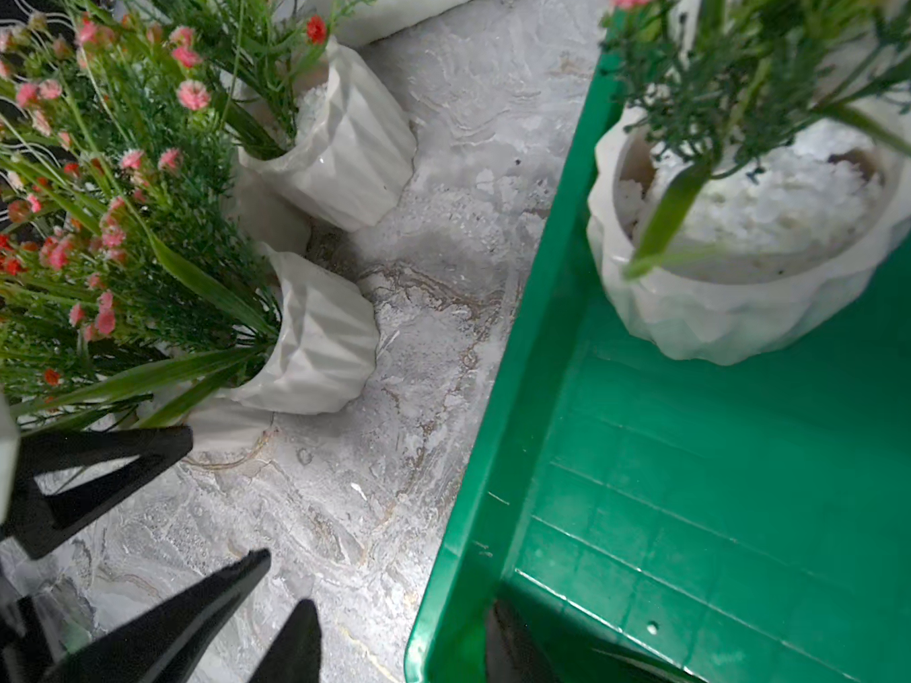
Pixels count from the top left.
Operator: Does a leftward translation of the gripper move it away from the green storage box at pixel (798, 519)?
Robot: Yep.
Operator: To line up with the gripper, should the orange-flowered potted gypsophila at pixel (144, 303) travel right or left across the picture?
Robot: Right.
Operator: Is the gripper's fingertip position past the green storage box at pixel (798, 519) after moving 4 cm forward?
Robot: Nope.
